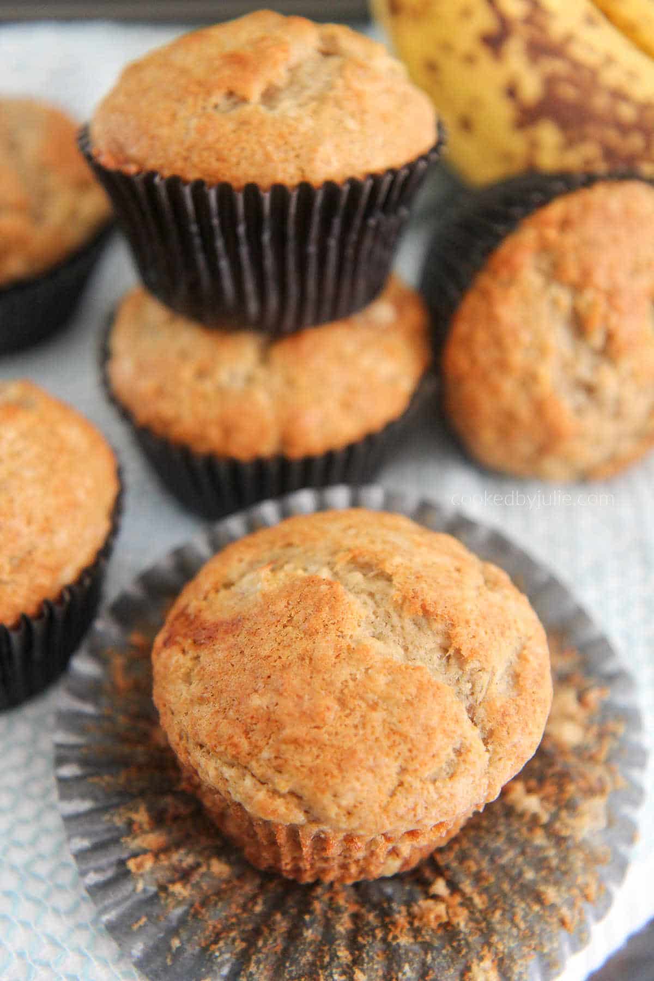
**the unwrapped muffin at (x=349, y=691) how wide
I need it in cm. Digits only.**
6.8

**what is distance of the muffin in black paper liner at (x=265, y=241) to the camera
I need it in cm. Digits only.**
26.4

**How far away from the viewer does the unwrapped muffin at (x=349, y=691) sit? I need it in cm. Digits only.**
21.2

